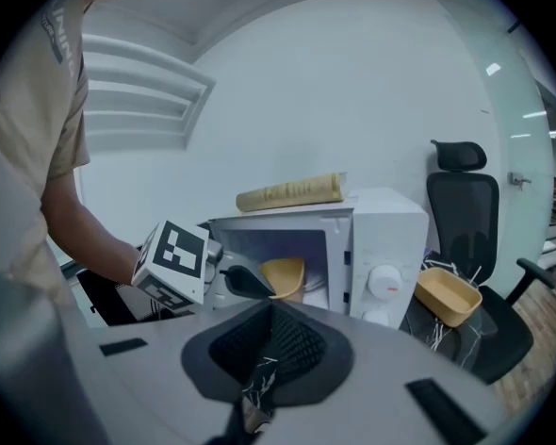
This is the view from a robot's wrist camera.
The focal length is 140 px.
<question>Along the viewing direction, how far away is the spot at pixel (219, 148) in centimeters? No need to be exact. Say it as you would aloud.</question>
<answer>Ninety-three centimetres.</answer>
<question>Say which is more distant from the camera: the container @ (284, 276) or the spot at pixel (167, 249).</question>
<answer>The container @ (284, 276).</answer>
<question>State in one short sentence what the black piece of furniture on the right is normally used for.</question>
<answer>It is an office chair, normally used for sitting at a desk.</answer>
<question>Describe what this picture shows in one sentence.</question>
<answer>A fisheye view from a gripper shows a white microwave with its door open and a yellow container inside, a person in a beige top on the left holding a device with a patterned cube, and another yellow container and a black office chair on the right.</answer>
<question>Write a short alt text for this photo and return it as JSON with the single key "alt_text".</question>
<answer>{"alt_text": "Wide-angle gripper view of an open white microwave with a yellow container inside, beside a person holding a device with a black-and-white marker cube."}</answer>
